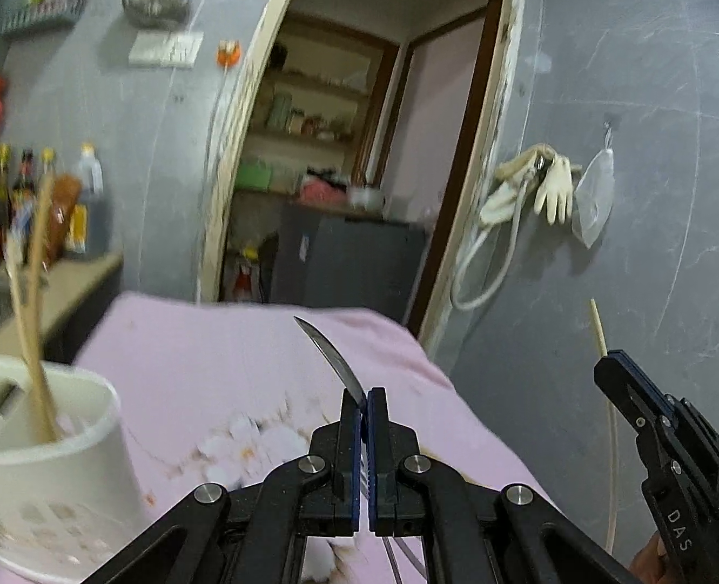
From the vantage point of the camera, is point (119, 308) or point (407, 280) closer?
point (119, 308)

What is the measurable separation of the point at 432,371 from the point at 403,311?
1038 mm

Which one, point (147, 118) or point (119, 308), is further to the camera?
point (147, 118)

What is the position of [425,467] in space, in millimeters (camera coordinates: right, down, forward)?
(17, 44, 75)

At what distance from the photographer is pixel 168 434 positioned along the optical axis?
0.240 metres

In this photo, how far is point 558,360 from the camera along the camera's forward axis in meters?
0.756

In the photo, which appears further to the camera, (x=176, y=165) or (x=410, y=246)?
(x=410, y=246)

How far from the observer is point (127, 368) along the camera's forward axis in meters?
0.298

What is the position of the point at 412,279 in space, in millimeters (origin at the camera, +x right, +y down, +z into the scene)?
(235, -56, 1453)

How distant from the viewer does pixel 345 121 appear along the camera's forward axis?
6.603 feet

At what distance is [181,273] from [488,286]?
901mm

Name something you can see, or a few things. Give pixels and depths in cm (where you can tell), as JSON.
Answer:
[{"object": "pink cloth", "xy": [228, 360], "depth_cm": 37.4}, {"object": "metal spoon", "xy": [332, 356]}, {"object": "white utensil holder", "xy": [28, 468]}, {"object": "chopstick", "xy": [597, 328]}, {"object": "doorway", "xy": [359, 178]}]

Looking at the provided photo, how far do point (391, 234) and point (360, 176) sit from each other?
2.846ft

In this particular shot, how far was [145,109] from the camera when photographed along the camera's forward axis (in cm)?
55.5

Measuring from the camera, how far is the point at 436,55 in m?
1.464

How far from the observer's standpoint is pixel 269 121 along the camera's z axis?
1.802 meters

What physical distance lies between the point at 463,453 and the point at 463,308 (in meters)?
0.699

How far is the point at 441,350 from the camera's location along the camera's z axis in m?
1.119
